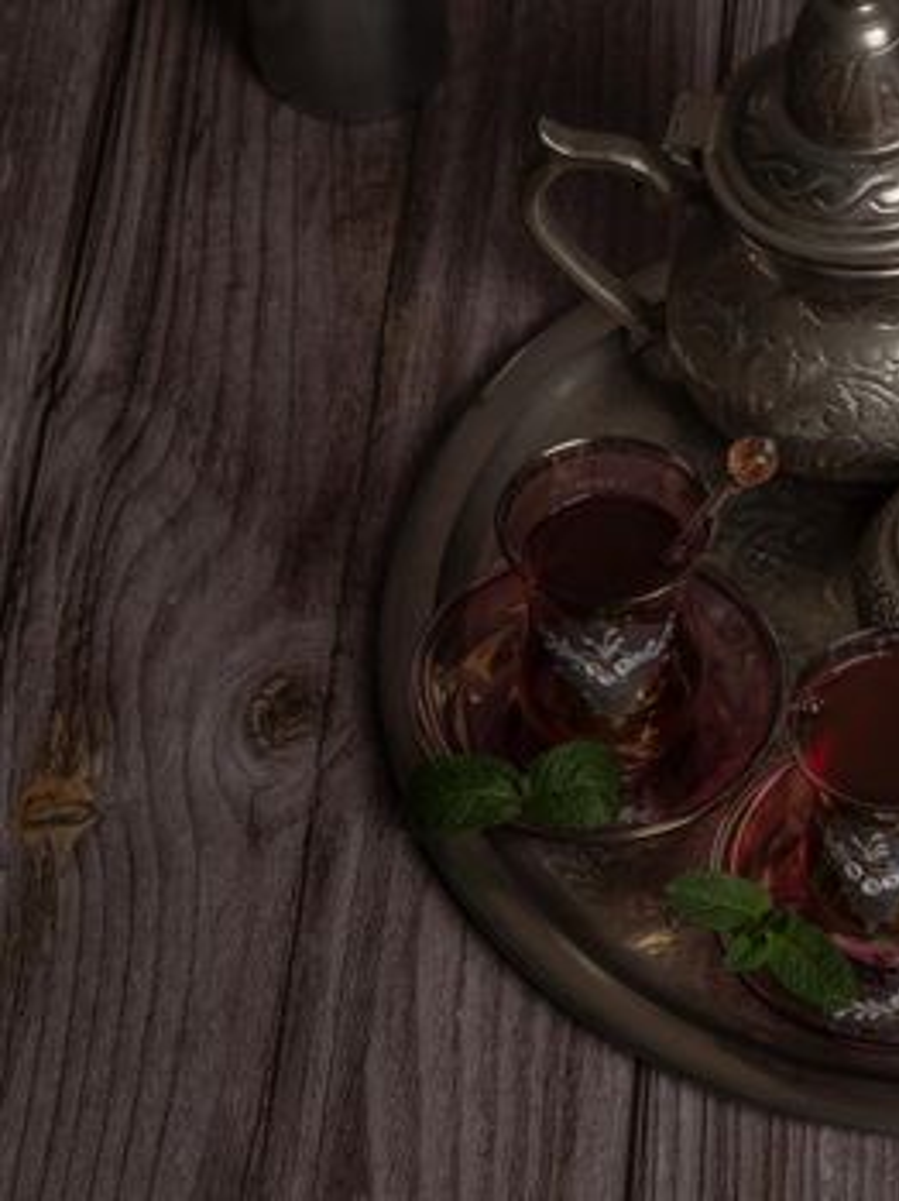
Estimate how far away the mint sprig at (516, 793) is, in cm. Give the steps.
Edge pixels: (414, 784), (624, 784)
Physical size ≈ 6.0 cm
Size in the image = 624 - 414 = 210 px
Focal length ≈ 4280 px
Depth = focal length * physical size / size in the image = 4280 * 6.0 / 210 = 122.3 cm
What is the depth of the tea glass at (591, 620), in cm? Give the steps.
Edge pixels: (610, 437), (580, 737)
Physical size ≈ 8.7 cm
Size in the image = sqrt((610 - 580)^2 + (737 - 437)^2) = 301 px
Depth = focal length * physical size / size in the image = 4280 * 8.7 / 301 = 123.7 cm
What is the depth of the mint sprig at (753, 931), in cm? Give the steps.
Edge pixels: (678, 876), (850, 1005)
Physical size ≈ 6.0 cm
Size in the image = sqrt((850 - 678)^2 + (1005 - 876)^2) = 215 px
Depth = focal length * physical size / size in the image = 4280 * 6.0 / 215 = 119.4 cm
